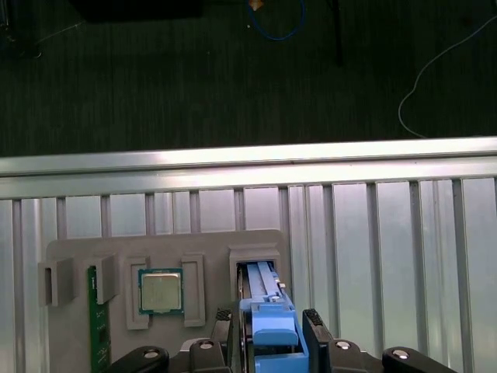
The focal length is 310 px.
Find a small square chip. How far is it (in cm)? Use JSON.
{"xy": [161, 285], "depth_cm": 25.0}
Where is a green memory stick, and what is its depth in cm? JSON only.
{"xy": [99, 311], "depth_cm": 24.5}
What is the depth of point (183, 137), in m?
1.082
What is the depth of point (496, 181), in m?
0.280
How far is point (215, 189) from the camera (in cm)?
27.4
